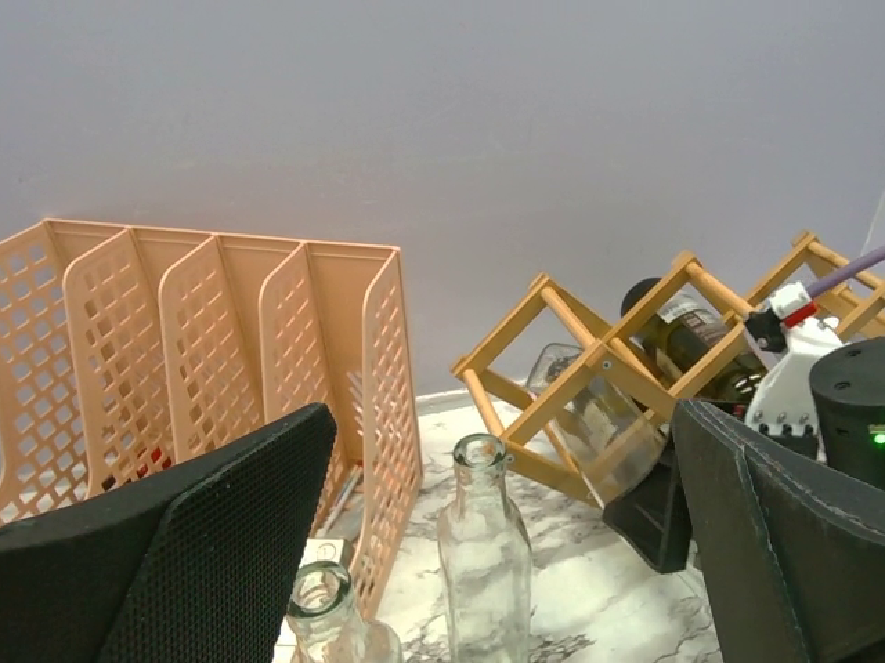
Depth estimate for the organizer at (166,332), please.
~45.7 centimetres
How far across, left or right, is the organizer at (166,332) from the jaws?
27.2 centimetres to the left
